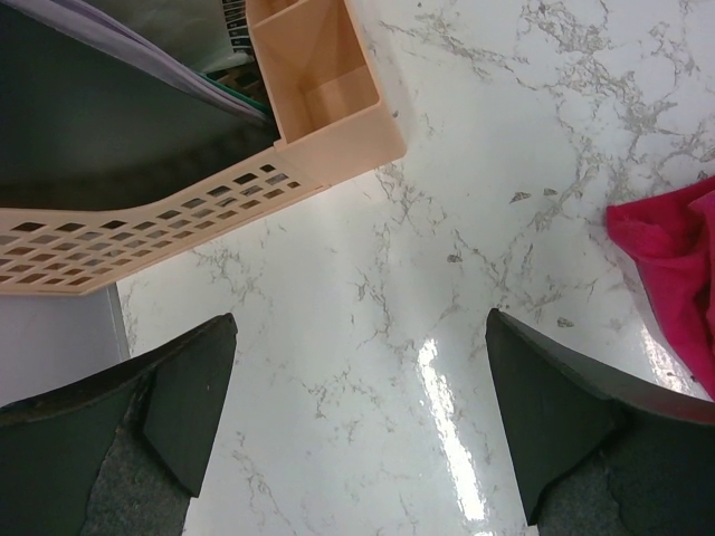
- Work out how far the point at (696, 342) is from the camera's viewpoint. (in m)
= 0.267
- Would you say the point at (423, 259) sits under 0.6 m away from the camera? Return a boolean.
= true
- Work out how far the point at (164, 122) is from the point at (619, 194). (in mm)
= 280
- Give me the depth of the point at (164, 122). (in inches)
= 8.3
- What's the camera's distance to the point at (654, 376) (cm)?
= 27.8
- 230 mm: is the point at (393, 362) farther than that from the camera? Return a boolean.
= true
